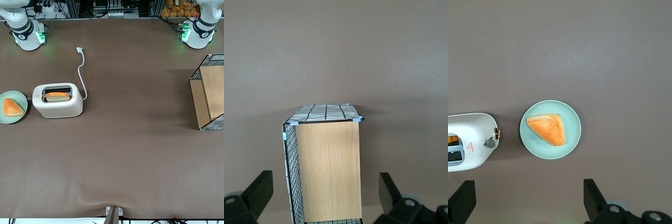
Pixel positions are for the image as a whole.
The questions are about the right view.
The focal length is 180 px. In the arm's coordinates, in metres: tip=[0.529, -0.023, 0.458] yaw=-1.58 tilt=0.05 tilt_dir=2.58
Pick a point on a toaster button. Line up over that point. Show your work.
Toaster button: at (489, 142)
Spot straight below the gripper: (544, 107)
Gap right in the image ~ -0.141 m
Gap up in the image ~ -0.072 m
Image right, in the arm's axes = (cos(yaw), sin(yaw)) = (cos(-1.58), sin(-1.58)) = (-0.009, -1.000)
Image up, in the arm's axes = (-sin(yaw), cos(yaw)) = (1.000, -0.009)
Move = gap right * image right + gap up * image up = -0.141 * (-0.009, -1.000) + (-0.072) * (1.000, -0.009) = (-0.071, 0.142) m
Target = tip + move = (0.529, -0.023) + (-0.071, 0.142) = (0.458, 0.119) m
Length of the move = sqrt((-0.071)**2 + 0.142**2) = 0.159 m
Lined up to begin with (within 0.02 m)? 0.159 >= 0.02, so no
